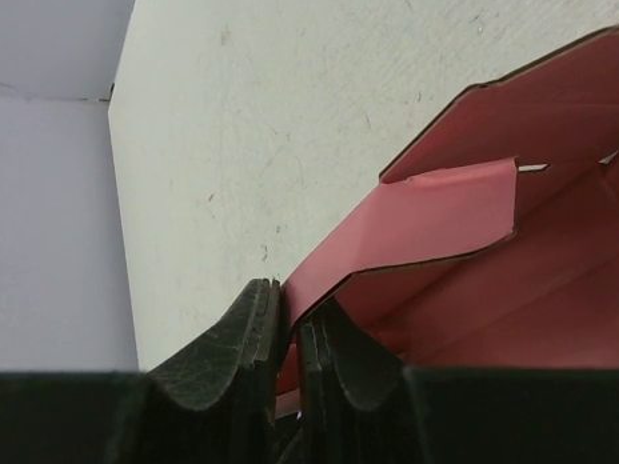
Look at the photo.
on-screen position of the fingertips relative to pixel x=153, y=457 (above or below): above
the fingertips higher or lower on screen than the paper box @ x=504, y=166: lower
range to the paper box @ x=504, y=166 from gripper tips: 7.0 centimetres
